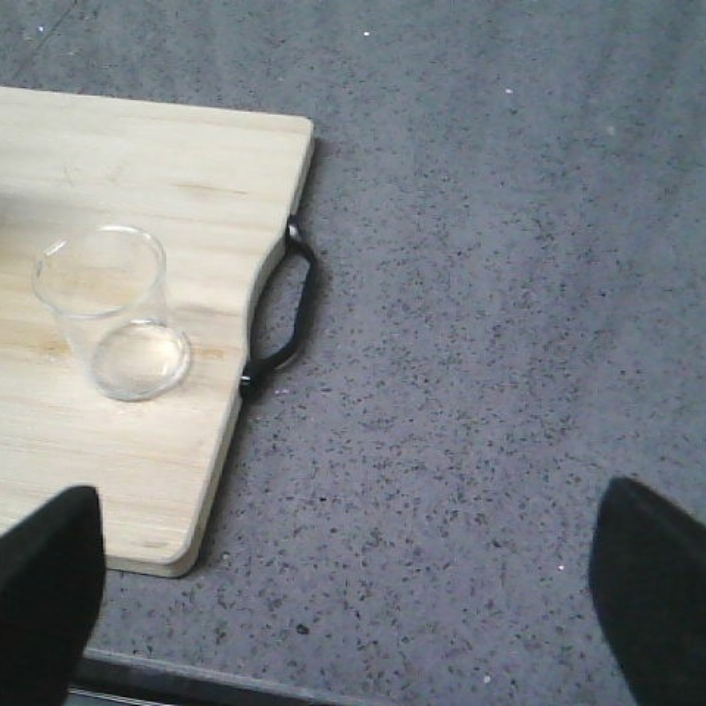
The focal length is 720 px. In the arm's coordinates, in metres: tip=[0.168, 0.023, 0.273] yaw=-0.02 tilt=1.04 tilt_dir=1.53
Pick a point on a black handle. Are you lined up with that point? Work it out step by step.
Black handle: at (306, 302)
Where the gripper would land if lowered straight down: below the image
Error right in the image ≈ -0.019 m
Error up in the image ≈ 0.186 m
Image right, in the arm's axes = (cos(yaw), sin(yaw)) = (cos(-0.02), sin(-0.02)) = (1.000, -0.020)
Image up, in the arm's axes = (-sin(yaw), cos(yaw)) = (0.020, 1.000)
Move = error right · image right + error up · image up = -0.019 · (1.000, -0.020) + 0.186 · (0.020, 1.000) = (-0.015, 0.186) m
Target = tip + move = (0.168, 0.023) + (-0.015, 0.186) = (0.153, 0.209) m
Distance to move = √((-0.015)² + 0.186²) = 0.187 m
Lined up (within 0.02 m)? 0.187 ≥ 0.02, so no
